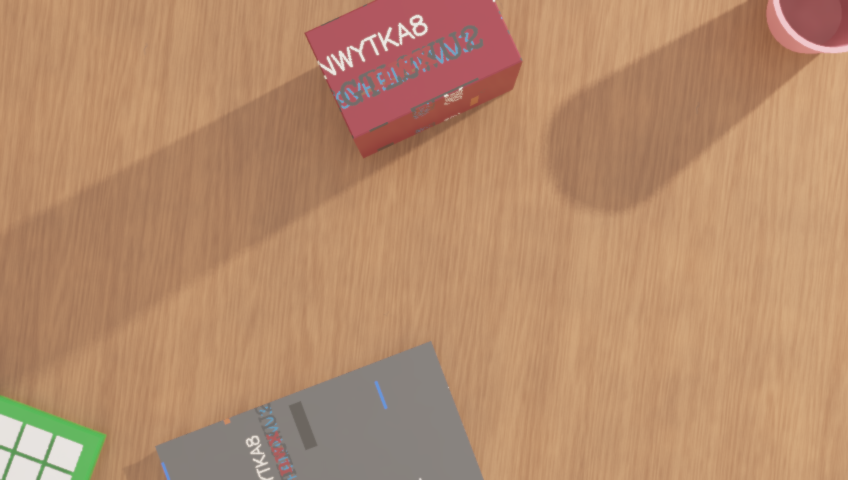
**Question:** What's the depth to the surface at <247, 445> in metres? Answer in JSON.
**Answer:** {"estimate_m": 1.49}

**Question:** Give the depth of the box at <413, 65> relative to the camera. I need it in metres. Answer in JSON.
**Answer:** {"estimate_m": 1.33}

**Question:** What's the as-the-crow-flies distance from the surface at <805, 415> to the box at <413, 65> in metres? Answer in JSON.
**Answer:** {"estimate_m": 0.35}

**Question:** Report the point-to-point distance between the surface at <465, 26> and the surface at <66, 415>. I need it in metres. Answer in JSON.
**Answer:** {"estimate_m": 0.36}

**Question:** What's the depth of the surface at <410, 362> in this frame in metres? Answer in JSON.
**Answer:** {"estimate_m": 1.49}

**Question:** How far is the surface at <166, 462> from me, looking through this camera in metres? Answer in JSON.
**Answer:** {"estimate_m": 1.49}

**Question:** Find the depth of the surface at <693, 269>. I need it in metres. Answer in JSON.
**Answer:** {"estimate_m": 1.50}

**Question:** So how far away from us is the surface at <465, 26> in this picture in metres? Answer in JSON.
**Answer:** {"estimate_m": 1.33}

